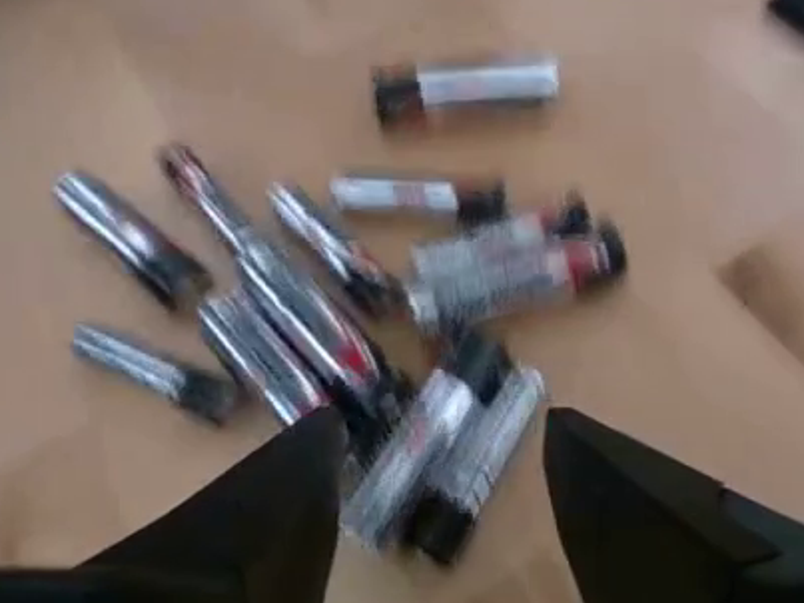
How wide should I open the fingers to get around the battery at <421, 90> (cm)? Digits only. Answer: 1.3
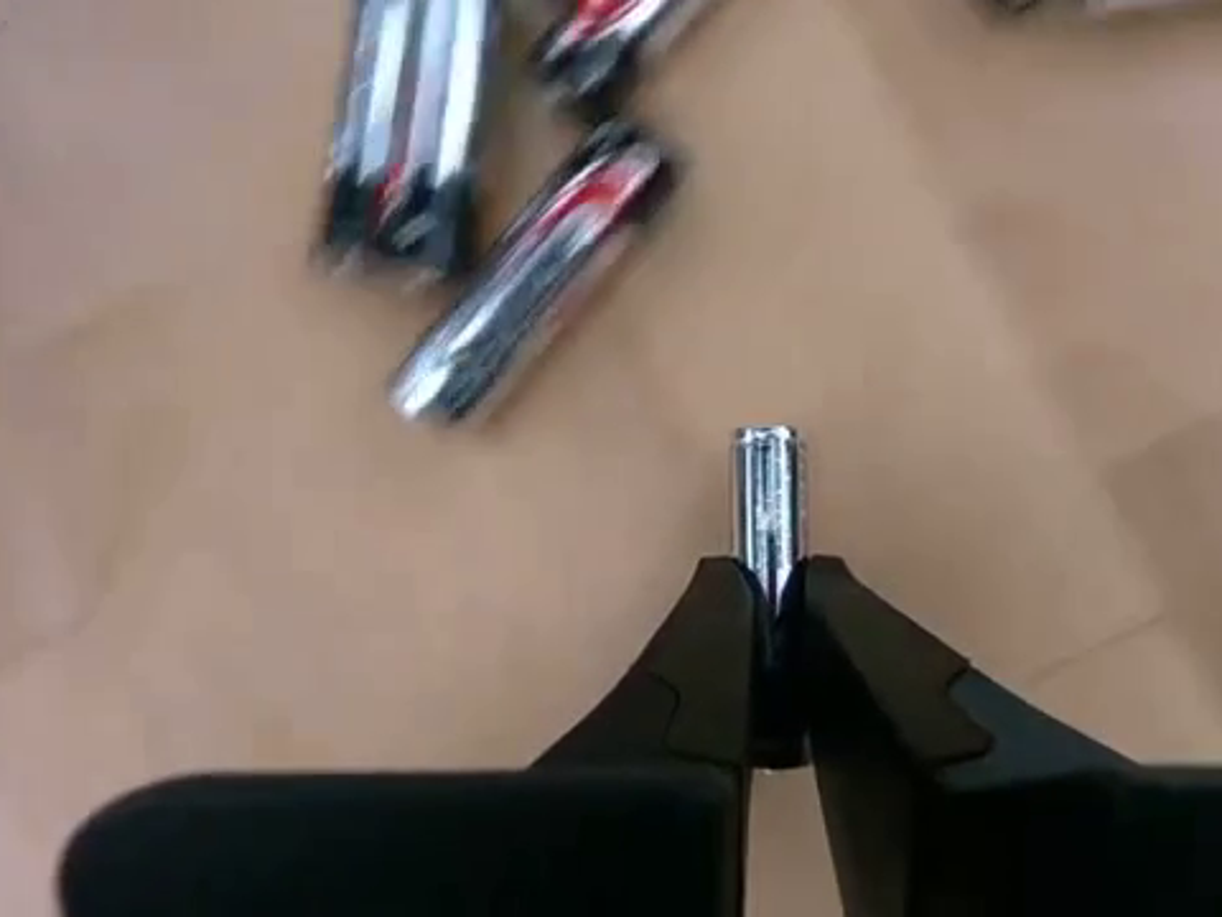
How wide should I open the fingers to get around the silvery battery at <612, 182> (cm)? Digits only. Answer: 1.4
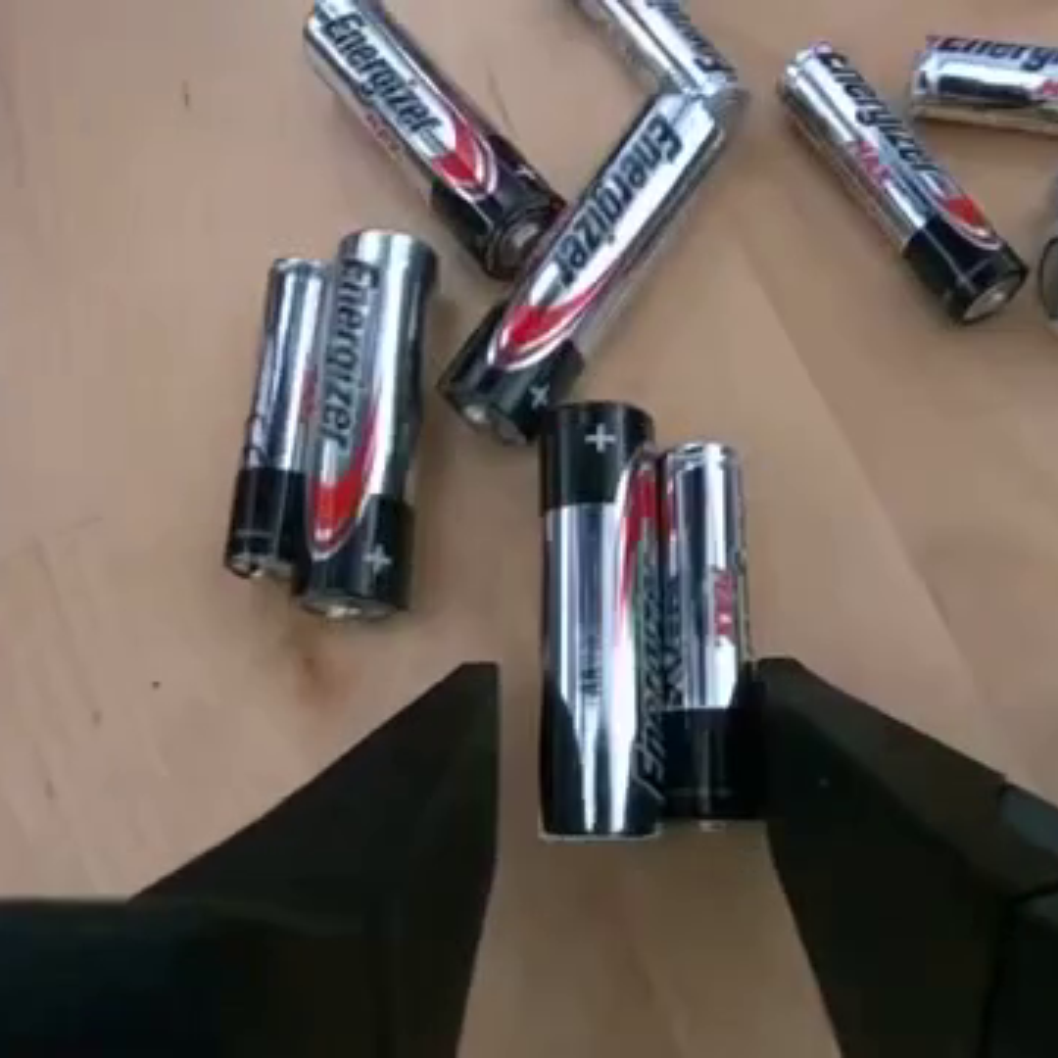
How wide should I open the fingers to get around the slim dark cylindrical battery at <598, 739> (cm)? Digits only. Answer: 1.3
